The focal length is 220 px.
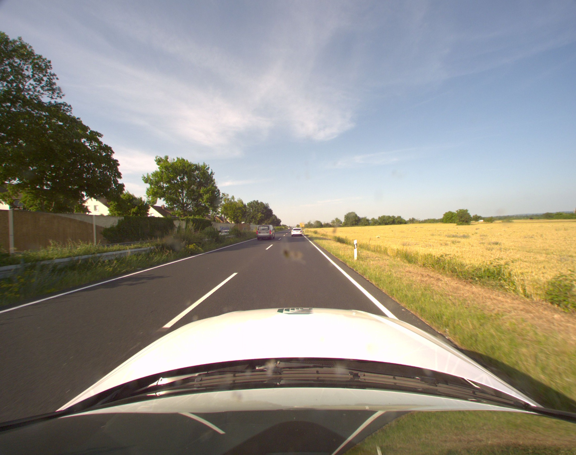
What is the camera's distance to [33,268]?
561 cm

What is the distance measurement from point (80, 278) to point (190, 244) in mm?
7326

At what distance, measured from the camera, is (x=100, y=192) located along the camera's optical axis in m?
24.0

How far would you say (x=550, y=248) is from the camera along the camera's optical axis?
512 inches

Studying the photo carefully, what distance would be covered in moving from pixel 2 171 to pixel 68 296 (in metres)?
28.5

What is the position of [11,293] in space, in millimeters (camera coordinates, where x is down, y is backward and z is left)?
(1520, -4903, 6375)

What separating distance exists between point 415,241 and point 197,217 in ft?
128

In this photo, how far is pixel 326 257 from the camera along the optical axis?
34.3 feet

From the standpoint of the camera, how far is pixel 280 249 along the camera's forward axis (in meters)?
14.5

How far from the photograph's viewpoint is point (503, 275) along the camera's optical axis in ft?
24.2

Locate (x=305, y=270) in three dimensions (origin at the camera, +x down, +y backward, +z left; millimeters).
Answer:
(1527, -7565, -463)

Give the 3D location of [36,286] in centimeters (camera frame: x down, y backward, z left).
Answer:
(148, -538, 639)

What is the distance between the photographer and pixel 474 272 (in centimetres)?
823

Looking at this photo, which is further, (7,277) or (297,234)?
(297,234)

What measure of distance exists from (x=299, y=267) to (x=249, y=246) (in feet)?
34.9

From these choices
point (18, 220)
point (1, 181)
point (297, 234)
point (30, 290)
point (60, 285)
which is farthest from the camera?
point (297, 234)

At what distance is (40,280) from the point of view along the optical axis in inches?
207

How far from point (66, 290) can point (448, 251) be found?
636 inches

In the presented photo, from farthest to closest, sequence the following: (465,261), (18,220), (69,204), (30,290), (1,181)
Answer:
(69,204) → (1,181) → (18,220) → (465,261) → (30,290)

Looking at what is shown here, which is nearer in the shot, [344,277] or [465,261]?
[344,277]

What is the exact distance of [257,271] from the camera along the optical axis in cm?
742

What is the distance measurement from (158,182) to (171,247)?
3978 centimetres

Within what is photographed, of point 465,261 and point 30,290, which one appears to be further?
point 465,261
